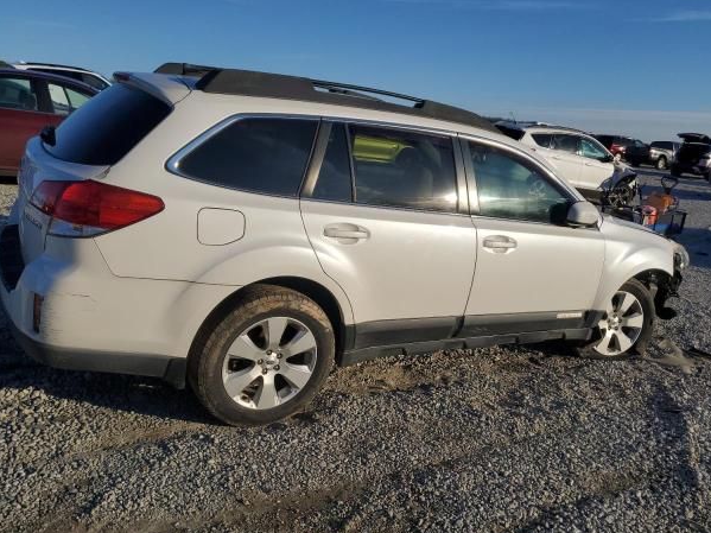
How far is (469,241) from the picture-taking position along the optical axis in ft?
12.8

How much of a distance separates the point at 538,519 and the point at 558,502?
0.20 meters

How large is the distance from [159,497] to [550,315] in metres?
2.81

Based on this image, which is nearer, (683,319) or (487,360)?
(487,360)

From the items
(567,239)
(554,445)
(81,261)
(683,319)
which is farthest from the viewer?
(683,319)

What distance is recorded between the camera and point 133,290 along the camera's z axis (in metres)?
3.04

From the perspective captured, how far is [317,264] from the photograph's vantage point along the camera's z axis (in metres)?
3.39

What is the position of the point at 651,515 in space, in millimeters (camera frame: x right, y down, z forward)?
(1369, 1155, 3039)

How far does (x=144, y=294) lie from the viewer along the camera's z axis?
3.07 meters

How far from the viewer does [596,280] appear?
4594 millimetres

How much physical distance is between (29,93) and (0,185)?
4.68ft

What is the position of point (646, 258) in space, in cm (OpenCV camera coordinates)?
(217, -6, 489)

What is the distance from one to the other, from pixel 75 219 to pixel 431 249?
1888 millimetres

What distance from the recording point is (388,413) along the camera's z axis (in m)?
3.81

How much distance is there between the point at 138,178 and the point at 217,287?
2.06ft

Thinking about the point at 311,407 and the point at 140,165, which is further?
the point at 311,407

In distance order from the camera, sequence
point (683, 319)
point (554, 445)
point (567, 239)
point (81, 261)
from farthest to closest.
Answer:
point (683, 319) > point (567, 239) > point (554, 445) > point (81, 261)

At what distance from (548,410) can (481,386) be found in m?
0.47

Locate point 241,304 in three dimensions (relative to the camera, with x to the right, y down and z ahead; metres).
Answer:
(-0.56, 0.19, 3.24)

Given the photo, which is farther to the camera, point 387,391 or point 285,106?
point 387,391

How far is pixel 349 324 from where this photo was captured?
3.63m

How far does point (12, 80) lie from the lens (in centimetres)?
918

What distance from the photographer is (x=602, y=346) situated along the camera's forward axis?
197 inches
